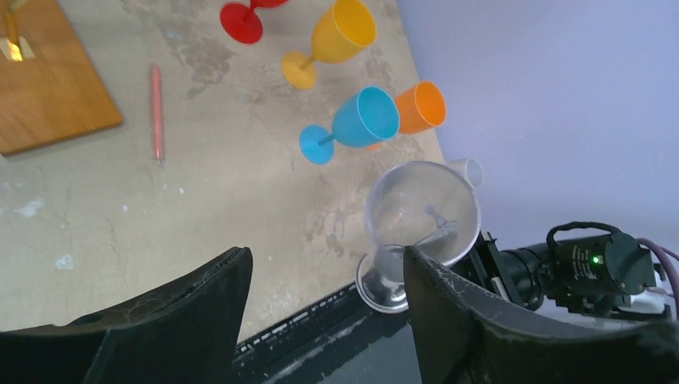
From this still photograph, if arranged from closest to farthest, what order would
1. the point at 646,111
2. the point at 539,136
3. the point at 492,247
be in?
the point at 492,247 → the point at 646,111 → the point at 539,136

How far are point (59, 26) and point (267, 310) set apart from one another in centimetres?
45.0

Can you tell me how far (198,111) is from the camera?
0.51 metres

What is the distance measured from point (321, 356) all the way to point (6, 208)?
0.45 m

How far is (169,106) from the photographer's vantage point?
0.48 meters

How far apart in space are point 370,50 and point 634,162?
1.849 feet

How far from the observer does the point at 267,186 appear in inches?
21.95

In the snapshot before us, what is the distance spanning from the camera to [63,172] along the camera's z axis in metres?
0.40

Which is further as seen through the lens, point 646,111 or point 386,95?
point 646,111

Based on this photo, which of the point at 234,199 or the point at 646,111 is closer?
the point at 234,199

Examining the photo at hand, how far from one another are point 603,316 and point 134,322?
0.46 m

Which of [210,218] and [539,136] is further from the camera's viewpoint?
[539,136]

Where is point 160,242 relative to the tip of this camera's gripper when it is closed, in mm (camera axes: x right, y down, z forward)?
(-234, 37, 301)

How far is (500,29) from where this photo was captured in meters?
0.74

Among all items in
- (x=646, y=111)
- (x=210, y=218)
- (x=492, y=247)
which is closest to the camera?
(x=492, y=247)

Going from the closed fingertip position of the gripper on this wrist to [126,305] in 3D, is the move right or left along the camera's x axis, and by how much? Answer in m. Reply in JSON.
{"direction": "left", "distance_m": 0.045}

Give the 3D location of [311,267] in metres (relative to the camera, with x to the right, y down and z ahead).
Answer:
(-0.057, 0.122, 0.583)

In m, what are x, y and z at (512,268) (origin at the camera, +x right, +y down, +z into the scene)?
(0.171, 0.074, 0.349)

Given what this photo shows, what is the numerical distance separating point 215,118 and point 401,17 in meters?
0.62

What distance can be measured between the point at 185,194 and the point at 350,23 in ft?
1.18

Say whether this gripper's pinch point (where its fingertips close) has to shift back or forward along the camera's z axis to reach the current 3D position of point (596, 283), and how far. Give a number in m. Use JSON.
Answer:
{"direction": "forward", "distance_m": 0.183}

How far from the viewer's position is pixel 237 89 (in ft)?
1.82

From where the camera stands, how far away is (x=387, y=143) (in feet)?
2.47

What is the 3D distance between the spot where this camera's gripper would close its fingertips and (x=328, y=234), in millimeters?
471

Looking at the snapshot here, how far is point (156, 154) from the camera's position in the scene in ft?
1.51

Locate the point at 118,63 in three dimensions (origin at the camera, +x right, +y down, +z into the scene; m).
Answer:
(-0.301, -0.176, 0.454)

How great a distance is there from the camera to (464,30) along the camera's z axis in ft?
2.61
